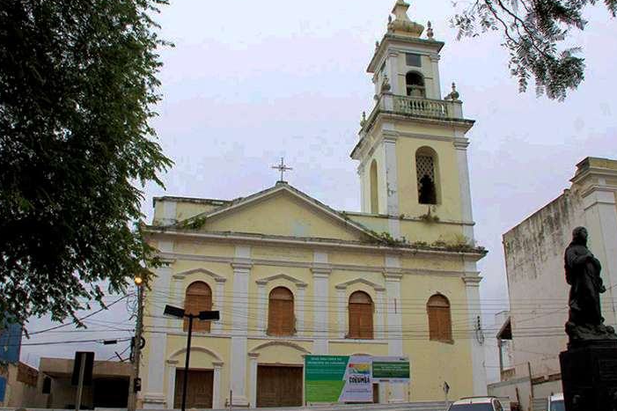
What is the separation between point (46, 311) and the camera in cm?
1287

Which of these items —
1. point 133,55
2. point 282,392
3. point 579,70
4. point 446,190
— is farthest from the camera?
point 446,190

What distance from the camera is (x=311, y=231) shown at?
25920mm

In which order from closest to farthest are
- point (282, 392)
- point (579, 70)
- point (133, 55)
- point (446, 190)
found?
point (579, 70) → point (133, 55) → point (282, 392) → point (446, 190)

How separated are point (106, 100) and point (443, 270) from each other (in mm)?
18168

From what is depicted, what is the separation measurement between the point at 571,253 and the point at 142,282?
970 cm

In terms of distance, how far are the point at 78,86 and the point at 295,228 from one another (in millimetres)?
15659

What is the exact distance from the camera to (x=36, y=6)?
9840mm

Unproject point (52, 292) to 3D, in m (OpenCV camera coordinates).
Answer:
(-4.87, 1.66, 12.53)

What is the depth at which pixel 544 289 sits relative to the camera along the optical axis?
101ft

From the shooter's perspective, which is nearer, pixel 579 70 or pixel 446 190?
pixel 579 70

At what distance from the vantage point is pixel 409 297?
84.4 feet

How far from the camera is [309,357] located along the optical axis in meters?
23.6

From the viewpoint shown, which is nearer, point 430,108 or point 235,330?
point 235,330

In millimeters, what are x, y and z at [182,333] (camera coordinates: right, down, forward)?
(-4464, 4561, 23303)

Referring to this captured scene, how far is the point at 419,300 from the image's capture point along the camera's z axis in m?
25.8

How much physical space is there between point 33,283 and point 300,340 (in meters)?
13.1

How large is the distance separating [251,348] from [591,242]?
46.4ft

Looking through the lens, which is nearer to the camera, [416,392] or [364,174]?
[416,392]

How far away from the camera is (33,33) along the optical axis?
32.5 feet

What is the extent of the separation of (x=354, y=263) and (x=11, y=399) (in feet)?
53.9

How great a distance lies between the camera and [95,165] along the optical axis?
11.4 metres

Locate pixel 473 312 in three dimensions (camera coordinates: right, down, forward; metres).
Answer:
(6.57, 4.26, 25.90)
